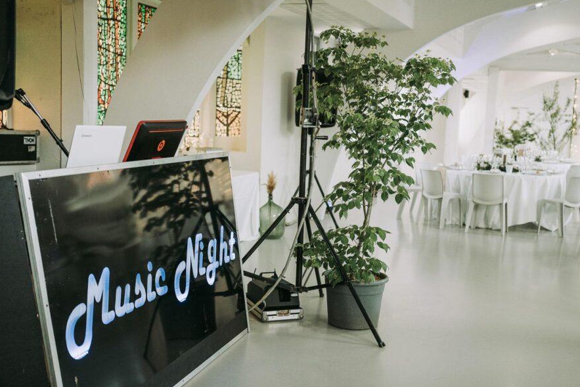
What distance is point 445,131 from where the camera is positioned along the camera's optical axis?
14.7 meters

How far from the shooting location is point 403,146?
153 inches

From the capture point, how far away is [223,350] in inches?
137

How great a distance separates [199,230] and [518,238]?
5.56 meters

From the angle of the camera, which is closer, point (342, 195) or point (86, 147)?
point (86, 147)

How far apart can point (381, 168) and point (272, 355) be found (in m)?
1.34

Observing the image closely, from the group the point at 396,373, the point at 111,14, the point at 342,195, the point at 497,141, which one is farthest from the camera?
the point at 497,141

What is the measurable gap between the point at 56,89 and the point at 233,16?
6.20 ft

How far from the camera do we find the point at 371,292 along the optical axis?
3.91m

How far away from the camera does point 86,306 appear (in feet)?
7.82

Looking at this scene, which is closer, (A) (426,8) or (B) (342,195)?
(B) (342,195)

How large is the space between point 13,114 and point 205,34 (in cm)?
232

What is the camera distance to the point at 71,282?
2316 millimetres

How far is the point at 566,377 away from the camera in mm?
3300

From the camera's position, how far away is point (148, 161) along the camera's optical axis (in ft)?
9.35

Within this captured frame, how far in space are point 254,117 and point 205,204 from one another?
447cm

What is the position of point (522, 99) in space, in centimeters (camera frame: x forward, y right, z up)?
(1798, 701, 283)

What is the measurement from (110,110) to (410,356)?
3.53m

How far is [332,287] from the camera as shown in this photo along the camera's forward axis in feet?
13.0

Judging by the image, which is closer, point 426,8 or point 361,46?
point 361,46

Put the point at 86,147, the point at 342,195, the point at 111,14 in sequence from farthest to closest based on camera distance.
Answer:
the point at 111,14, the point at 342,195, the point at 86,147

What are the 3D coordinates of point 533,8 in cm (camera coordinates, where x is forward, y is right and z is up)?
(718, 293, 223)

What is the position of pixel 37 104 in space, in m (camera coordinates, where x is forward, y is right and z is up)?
(5.82, -2.41, 0.85)
